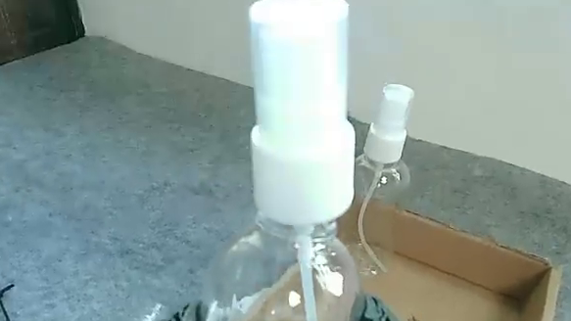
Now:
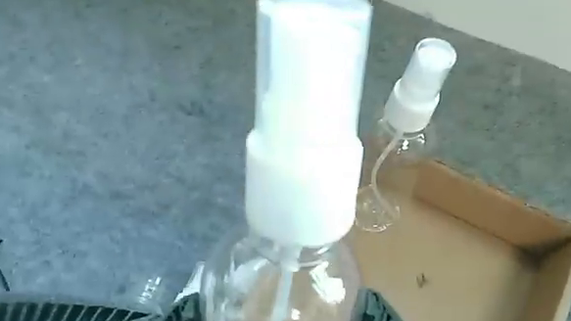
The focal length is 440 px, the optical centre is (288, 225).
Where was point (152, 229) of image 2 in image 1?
[156, 278]
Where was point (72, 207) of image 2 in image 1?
[84, 261]
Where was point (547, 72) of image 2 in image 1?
[503, 168]
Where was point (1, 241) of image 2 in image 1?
[12, 286]
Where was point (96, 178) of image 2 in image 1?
[109, 239]
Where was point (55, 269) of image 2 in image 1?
[58, 311]
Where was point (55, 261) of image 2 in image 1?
[60, 305]
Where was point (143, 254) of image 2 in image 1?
[146, 299]
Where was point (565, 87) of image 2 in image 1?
[521, 178]
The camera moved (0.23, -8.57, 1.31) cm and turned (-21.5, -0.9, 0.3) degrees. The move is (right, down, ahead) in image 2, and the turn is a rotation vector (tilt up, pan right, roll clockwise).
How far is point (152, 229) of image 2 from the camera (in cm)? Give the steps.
Match in image 1: (156, 278)
Lens distortion: small
With the camera's turn undone = (156, 278) rotated by (21.5, 0.9, -0.3) degrees = (160, 111)
Parallax in y = 111 - 229 = -118 px
Pixels from centre = 111 - 225 = -114 px
Depth = (focal length * move down - pixels from centre * move ahead) / parallax = (440 * (-8.57) - (-114) * 1.31) / (-118) = (-3770.8 - (-149.34)) / (-118) = -3621.46 / (-118) = 30.7 cm
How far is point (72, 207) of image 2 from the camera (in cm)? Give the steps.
Match in image 1: (84, 261)
Lens distortion: small
With the camera's turn undone = (84, 261) rotated by (21.5, 0.9, -0.3) degrees = (84, 93)
Parallax in y = 93 - 207 = -114 px
Pixels from centre = 93 - 225 = -132 px
Depth = (focal length * move down - pixels from centre * move ahead) / parallax = (440 * (-8.57) - (-132) * 1.31) / (-114) = (-3770.8 - (-172.92)) / (-114) = -3597.88 / (-114) = 31.6 cm
